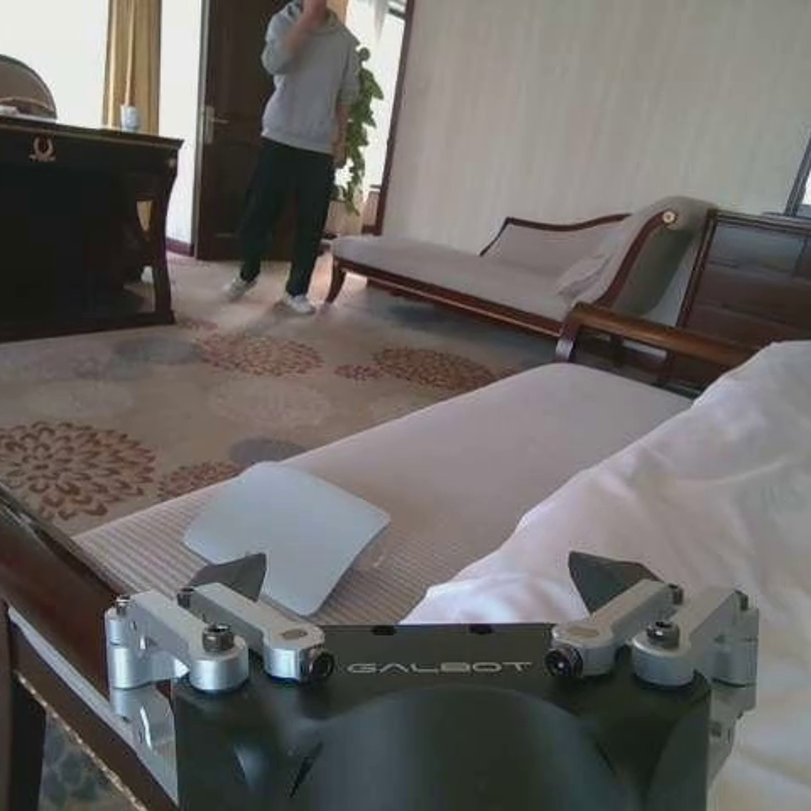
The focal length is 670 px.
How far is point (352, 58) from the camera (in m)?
3.287
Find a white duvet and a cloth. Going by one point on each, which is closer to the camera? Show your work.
White duvet: pixel (776, 490), depth ≈ 66.3 cm
Cloth: pixel (318, 83), depth ≈ 325.2 cm
Depths: 66.3 < 325.2
Closer to the camera: white duvet
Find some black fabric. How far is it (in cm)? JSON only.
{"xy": [288, 173], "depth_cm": 345.2}
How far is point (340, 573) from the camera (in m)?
0.671
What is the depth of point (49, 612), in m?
0.439
